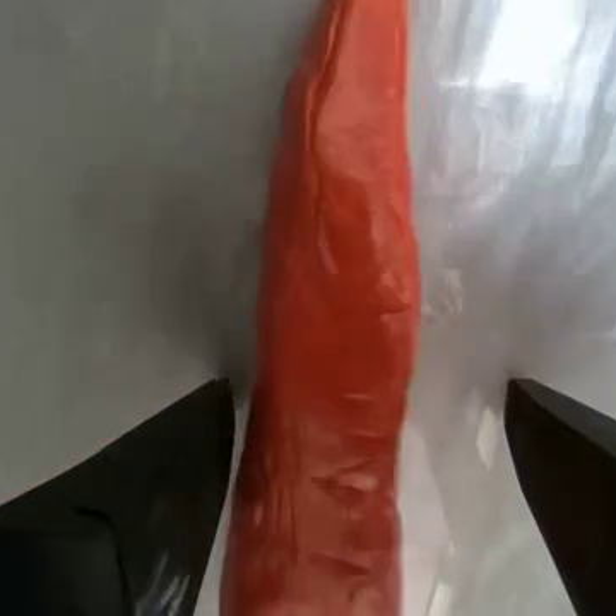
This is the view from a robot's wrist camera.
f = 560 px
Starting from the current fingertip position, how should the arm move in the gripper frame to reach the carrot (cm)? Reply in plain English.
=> The hand-frame displacement from the fingertips to the carrot is 1 centimeter to the left, 2 centimeters up and 1 centimeter back.
